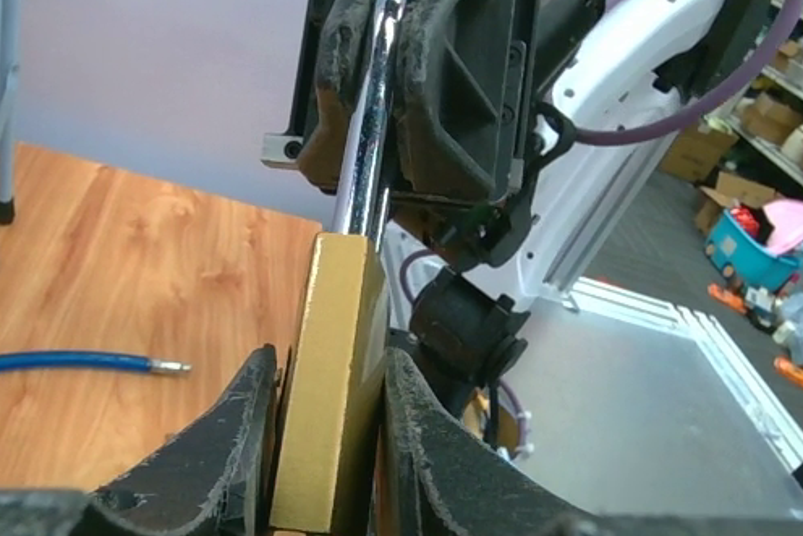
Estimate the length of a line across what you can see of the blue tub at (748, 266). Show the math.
True size ≈ 44.3 cm
Edges: (710, 235), (784, 284)
Size in pixels = √((784 − 710)² + (284 − 235)²) = 89 px
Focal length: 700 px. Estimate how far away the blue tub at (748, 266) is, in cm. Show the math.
Depth = focal length × true size / size in pixels = 700 × 44.3 / 89 = 348.4 cm
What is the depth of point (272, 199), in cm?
84.5
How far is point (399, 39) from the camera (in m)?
0.148
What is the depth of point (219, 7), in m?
0.714
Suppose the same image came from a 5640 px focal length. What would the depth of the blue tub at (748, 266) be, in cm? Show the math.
Depth = focal length × true size / size in pixels = 5640 × 44.3 / 89 = 2807.3 cm
